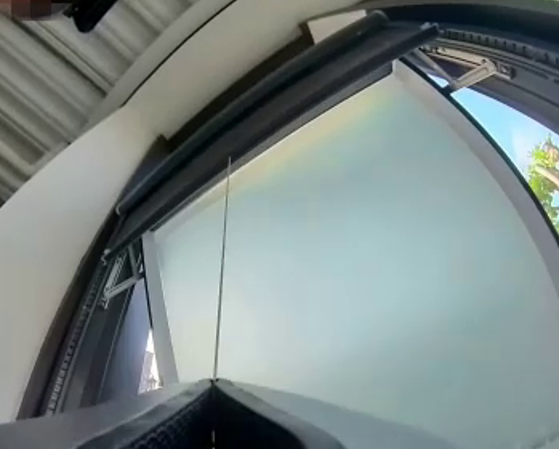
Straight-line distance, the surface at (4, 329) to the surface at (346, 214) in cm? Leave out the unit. 71.4
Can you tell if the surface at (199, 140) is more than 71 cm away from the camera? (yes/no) no
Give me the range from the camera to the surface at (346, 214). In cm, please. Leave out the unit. 47.3
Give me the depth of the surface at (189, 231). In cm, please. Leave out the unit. 62.3
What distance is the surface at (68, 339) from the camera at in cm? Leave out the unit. 31.7
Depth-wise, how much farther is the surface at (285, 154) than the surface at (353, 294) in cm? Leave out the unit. 17.0
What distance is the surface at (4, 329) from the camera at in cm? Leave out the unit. 24.3
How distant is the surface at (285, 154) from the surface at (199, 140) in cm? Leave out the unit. 21.1
